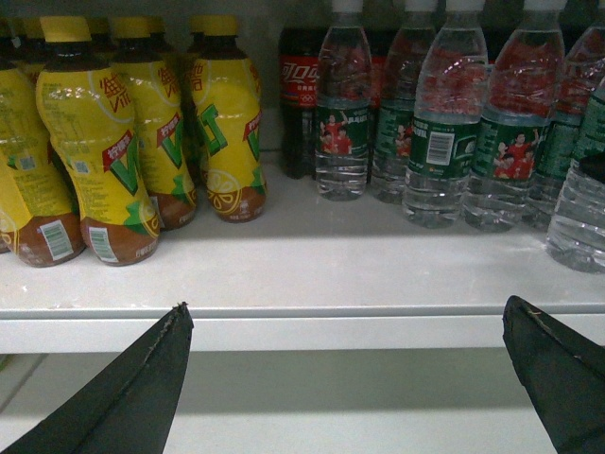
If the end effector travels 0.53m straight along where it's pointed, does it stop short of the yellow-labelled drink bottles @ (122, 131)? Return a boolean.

False

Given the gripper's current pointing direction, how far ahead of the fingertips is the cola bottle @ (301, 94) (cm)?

Ignoring sideways offset, the cola bottle @ (301, 94) is ahead of the fingertips along the tool axis by 41.0cm.

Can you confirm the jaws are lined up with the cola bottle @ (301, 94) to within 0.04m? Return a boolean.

True

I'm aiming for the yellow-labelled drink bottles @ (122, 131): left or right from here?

Relative to my fingers, the yellow-labelled drink bottles @ (122, 131) is on my left.

